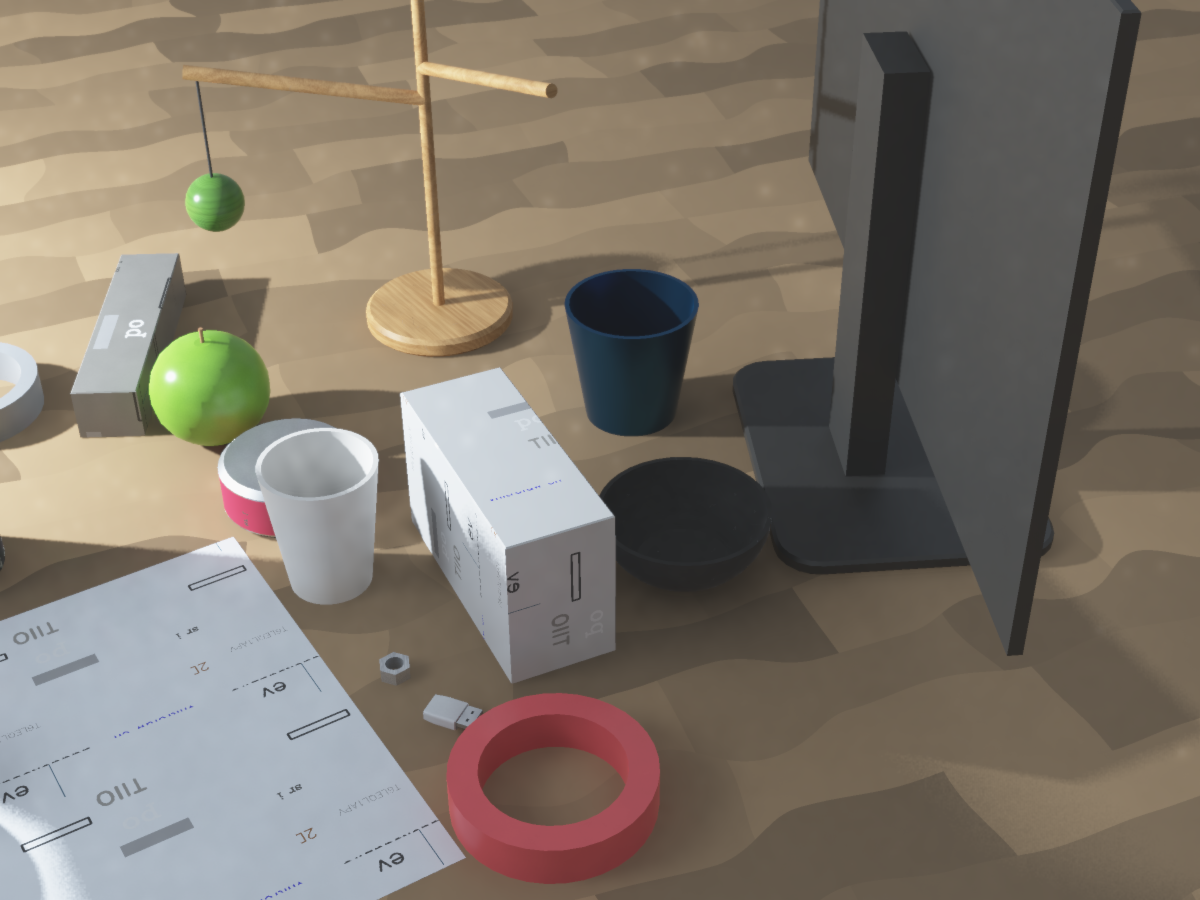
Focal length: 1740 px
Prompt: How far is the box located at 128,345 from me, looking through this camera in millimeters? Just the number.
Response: 1169

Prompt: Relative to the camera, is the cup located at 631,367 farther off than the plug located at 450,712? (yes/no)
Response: Yes.

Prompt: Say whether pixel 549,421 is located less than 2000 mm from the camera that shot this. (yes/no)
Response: Yes.

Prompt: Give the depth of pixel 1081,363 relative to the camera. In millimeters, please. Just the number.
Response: 1210

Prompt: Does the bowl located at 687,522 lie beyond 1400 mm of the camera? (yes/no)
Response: No.

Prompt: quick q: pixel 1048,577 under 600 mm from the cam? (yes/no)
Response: No.

